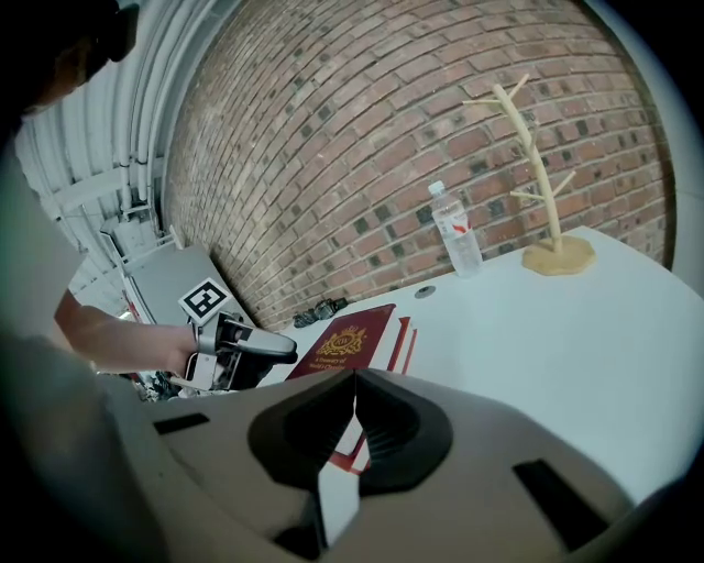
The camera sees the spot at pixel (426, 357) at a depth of 23.8 centimeters.
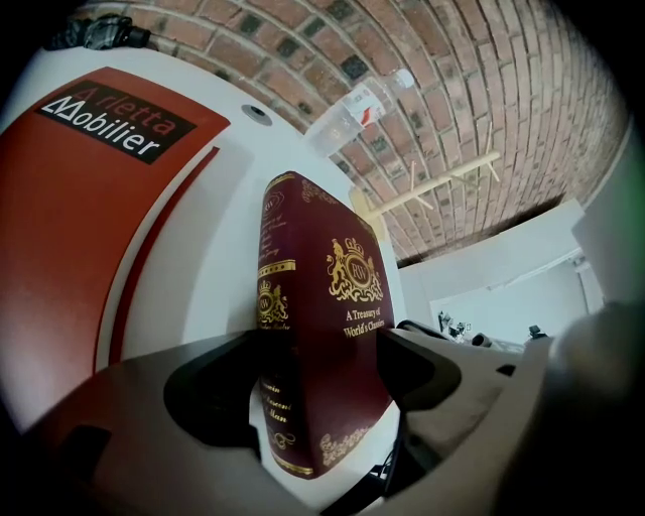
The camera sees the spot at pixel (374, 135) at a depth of 28.7 centimeters.
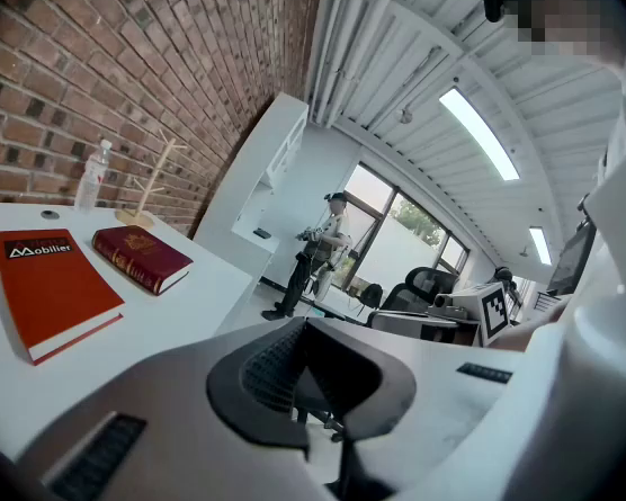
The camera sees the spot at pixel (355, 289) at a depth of 305.0 centimeters.
